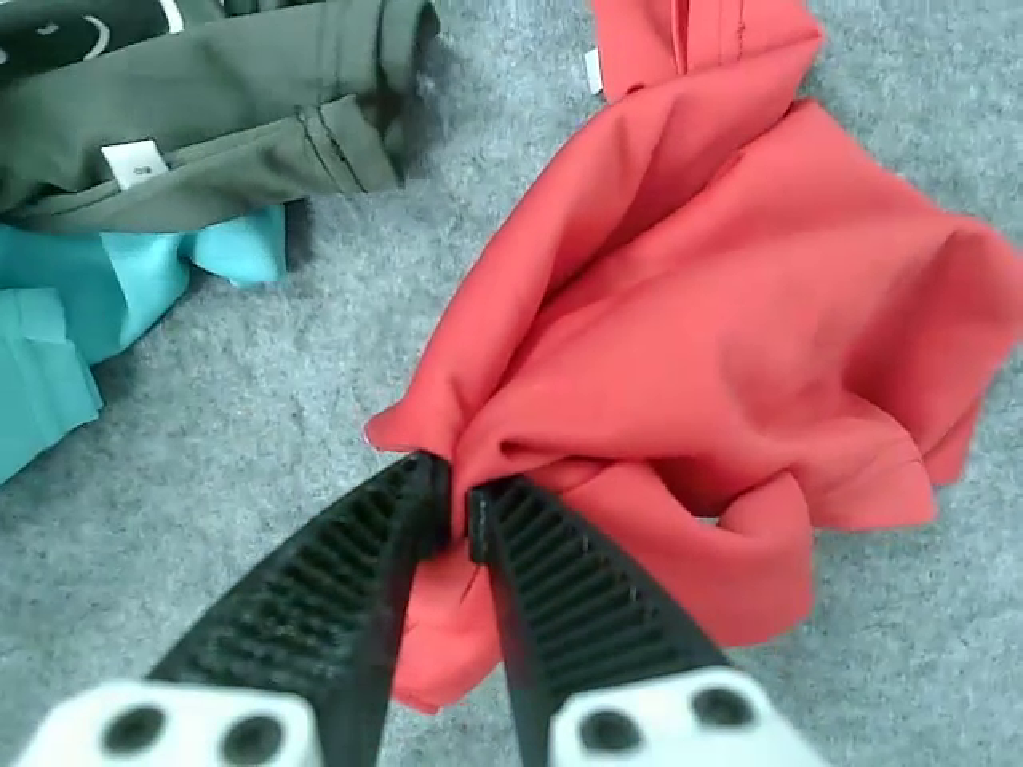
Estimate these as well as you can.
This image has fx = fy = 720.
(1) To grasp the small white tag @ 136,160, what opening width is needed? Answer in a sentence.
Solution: Side to side, the width of the small white tag @ 136,160 is about 0.6in.
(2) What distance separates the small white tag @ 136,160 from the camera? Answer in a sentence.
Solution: The distance between the lens and the small white tag @ 136,160 is 8.5in.
